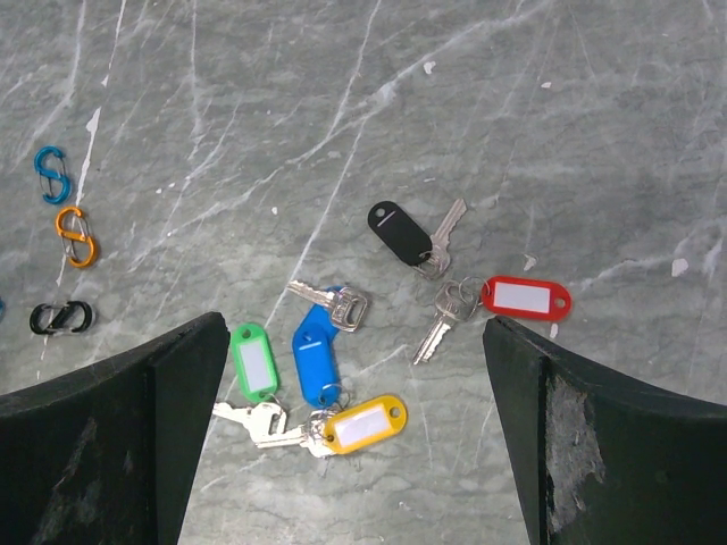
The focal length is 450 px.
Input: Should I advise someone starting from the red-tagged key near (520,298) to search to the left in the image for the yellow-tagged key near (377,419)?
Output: yes
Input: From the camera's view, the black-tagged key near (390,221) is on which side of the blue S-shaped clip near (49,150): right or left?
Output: right
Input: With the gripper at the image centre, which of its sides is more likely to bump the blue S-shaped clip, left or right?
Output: left
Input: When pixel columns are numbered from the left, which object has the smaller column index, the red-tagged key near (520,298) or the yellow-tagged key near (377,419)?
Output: the yellow-tagged key
